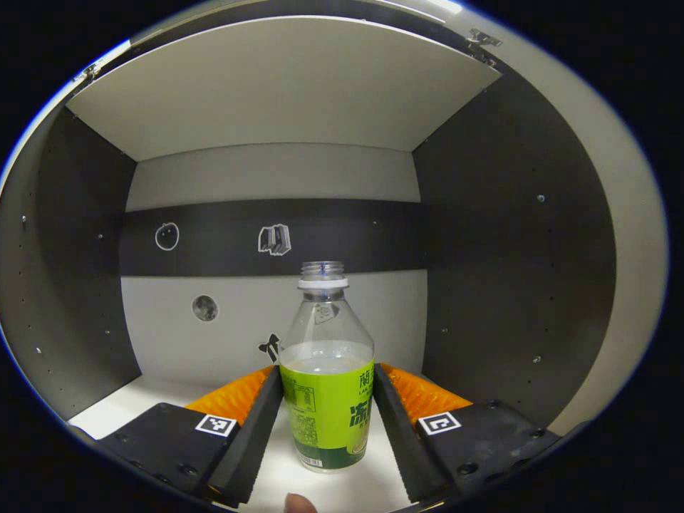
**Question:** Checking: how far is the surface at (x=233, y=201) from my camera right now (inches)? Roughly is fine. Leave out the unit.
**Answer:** 11

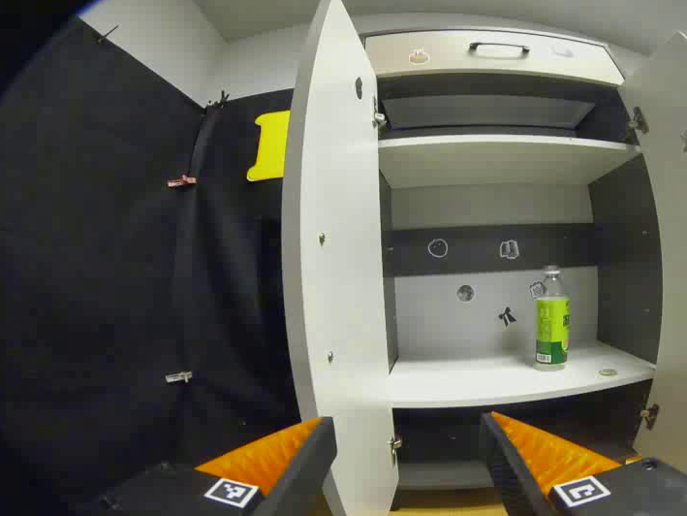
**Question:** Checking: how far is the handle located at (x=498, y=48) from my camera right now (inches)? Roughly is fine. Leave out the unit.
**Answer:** 16

